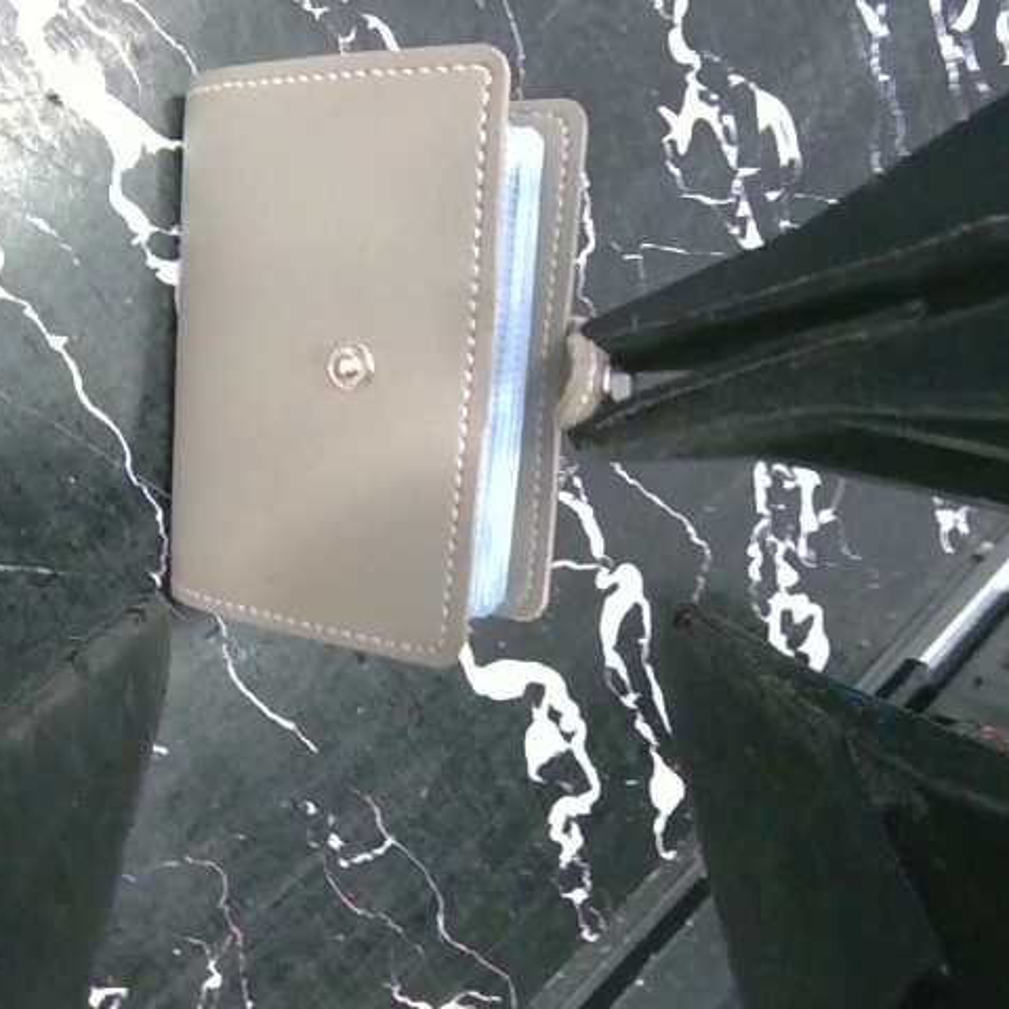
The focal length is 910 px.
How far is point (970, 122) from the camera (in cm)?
9.8
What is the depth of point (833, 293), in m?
0.110
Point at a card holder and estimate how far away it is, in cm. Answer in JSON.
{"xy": [383, 188], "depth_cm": 15.4}
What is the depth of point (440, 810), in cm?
25.4
